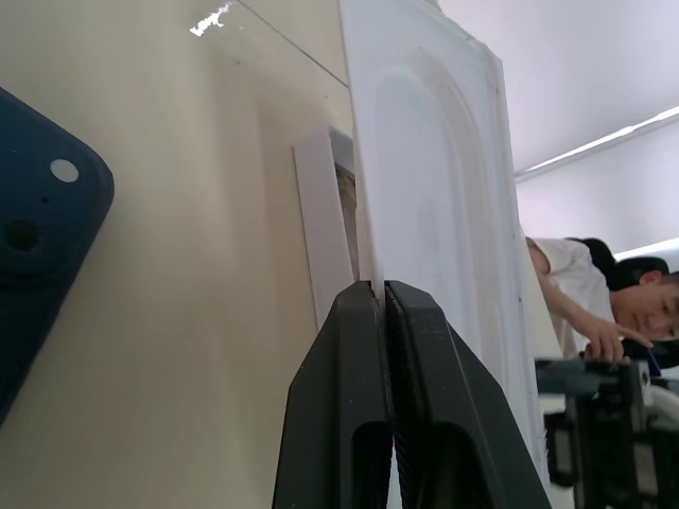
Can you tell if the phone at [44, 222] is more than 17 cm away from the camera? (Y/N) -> N
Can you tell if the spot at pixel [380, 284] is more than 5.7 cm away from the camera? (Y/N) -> Y
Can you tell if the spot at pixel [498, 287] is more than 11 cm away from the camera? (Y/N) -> Y
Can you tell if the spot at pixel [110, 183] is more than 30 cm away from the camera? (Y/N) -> N
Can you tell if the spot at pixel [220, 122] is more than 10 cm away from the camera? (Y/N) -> Y
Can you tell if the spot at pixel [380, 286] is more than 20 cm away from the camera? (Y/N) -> N
